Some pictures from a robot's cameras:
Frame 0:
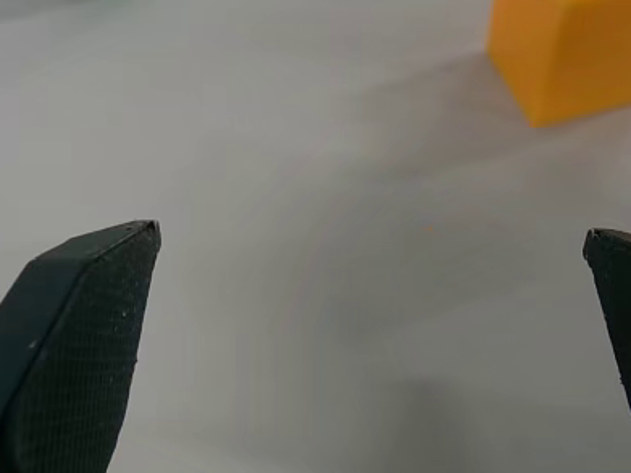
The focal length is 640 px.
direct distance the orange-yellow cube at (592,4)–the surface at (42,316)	0.131 m
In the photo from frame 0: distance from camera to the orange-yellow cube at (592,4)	0.139 m
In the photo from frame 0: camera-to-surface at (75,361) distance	0.070 m
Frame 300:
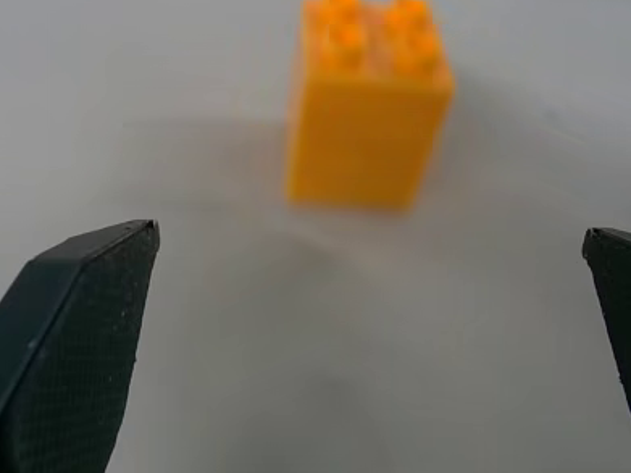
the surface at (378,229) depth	0.159 m
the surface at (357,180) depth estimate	0.153 m
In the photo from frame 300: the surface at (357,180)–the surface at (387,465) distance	0.070 m
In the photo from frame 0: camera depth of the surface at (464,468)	0.117 m
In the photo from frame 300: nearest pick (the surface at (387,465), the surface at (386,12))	the surface at (387,465)
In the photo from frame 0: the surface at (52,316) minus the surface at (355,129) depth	-0.107 m
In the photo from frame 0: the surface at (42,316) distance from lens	0.067 m
